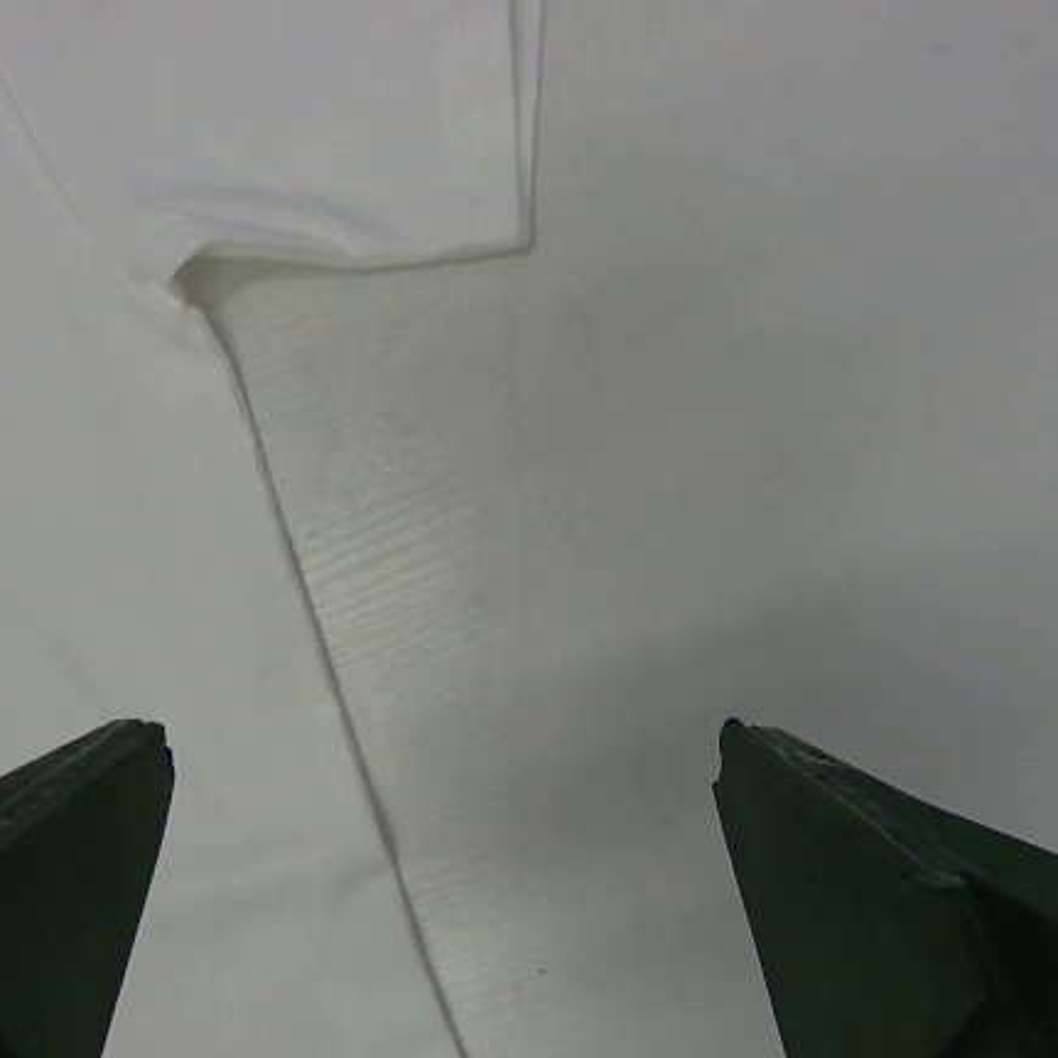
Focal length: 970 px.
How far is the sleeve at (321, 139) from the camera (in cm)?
29.5
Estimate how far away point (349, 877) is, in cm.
27.4
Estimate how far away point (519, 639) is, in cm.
27.3
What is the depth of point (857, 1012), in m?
0.10
